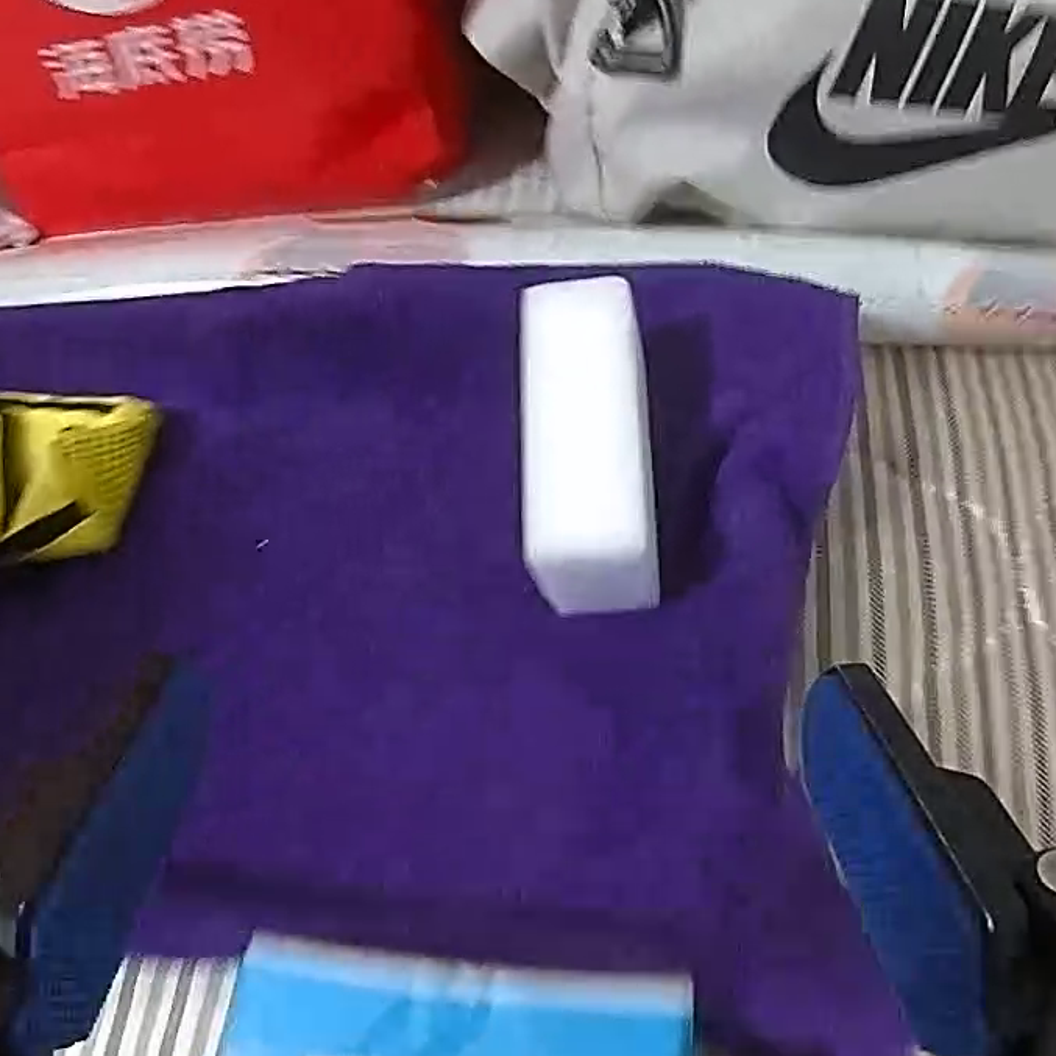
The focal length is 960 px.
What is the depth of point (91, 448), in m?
0.304
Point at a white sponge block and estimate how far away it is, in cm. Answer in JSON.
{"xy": [585, 426], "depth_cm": 24.0}
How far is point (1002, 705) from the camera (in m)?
0.236
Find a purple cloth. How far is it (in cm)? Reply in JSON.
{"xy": [439, 765], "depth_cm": 24.4}
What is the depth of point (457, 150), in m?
0.399
